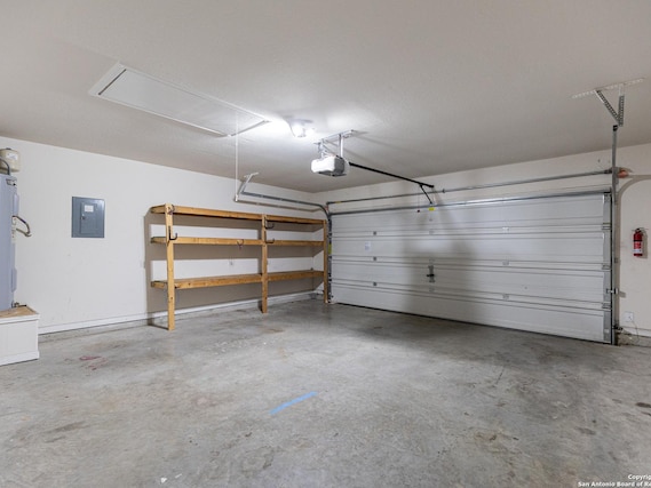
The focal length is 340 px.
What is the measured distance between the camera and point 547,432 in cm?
217

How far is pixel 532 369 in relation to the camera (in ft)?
10.8

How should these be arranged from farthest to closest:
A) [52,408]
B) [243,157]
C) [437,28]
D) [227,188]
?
[227,188]
[243,157]
[52,408]
[437,28]

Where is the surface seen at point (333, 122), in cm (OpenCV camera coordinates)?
(7, -120, 335)

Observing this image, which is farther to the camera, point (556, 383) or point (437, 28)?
point (556, 383)

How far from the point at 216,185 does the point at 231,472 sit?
484cm

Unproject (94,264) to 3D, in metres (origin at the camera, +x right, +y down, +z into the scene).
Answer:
(-3.09, 0.28, 4.37)

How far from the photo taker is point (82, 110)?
298cm

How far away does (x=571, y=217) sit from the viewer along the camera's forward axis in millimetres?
4588

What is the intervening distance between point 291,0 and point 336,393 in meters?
2.60

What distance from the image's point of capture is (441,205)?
572 cm

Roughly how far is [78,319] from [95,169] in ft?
6.48

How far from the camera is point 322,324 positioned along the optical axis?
16.8 feet

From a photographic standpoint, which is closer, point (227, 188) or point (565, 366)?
point (565, 366)

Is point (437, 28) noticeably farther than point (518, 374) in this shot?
No

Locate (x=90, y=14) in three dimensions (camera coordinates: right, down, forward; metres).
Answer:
(-1.26, -1.23, 1.76)

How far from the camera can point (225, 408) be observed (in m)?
2.38

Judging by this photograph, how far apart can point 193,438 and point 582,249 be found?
4908mm

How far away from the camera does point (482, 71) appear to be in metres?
2.43

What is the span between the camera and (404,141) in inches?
156

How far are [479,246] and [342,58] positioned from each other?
4016 millimetres

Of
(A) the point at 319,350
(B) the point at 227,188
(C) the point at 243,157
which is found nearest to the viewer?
(A) the point at 319,350

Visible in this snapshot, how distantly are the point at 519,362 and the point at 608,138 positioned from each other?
2.71 meters
